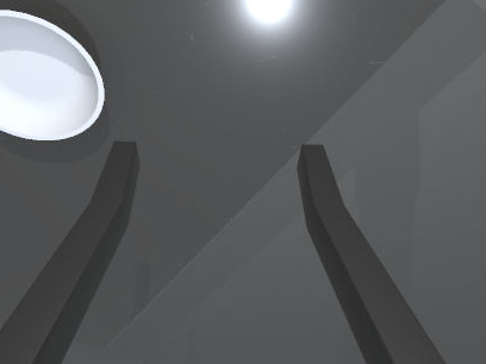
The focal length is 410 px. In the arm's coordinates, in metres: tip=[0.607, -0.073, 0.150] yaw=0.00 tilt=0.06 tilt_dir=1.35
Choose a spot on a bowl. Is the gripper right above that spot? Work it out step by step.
Bowl: at (22, 75)
Where the gripper would land: (219, 31)
Error right in the image ≈ -0.108 m
Error up in the image ≈ -0.026 m
Image right, in the arm's axes = (cos(yaw), sin(yaw)) = (cos(0.00), sin(0.00)) = (1.000, 0.000)
Image up, in the arm's axes = (-sin(yaw), cos(yaw)) = (0.000, 1.000)
Move = error right * image right + error up * image up = -0.108 * (1.000, 0.000) + (-0.026) * (0.000, 1.000) = (-0.108, -0.026) m
Target = tip + move = (0.607, -0.073) + (-0.108, -0.026) = (0.499, -0.099) m
Distance to move = sqrt((-0.108)^2 + (-0.026)^2) = 0.111 m
Lined up (within 0.02 m)? 0.111 >= 0.02, so no
